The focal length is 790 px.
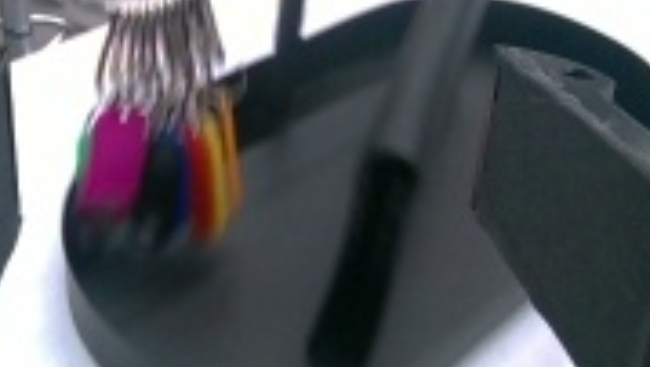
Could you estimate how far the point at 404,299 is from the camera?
1.019 feet

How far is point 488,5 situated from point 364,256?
0.759 feet

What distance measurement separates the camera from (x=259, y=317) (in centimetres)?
29.4

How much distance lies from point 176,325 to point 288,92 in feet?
0.457

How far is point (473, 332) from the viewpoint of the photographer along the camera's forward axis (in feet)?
0.897

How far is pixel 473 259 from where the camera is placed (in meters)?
0.331

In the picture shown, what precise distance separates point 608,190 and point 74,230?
9.03 inches

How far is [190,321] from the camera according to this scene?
28.8 centimetres

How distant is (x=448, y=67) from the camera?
0.873ft

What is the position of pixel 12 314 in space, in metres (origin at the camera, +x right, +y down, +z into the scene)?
(-0.115, 0.049, 0.282)

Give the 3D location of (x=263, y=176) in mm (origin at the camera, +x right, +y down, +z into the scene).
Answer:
(-28, -3, 353)

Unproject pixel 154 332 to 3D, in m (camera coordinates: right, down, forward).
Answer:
(-0.061, 0.053, 0.281)

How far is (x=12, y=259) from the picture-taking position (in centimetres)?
30.0

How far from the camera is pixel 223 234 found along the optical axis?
0.324 m

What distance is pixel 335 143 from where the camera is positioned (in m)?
0.377

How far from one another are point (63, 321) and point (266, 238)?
88 millimetres
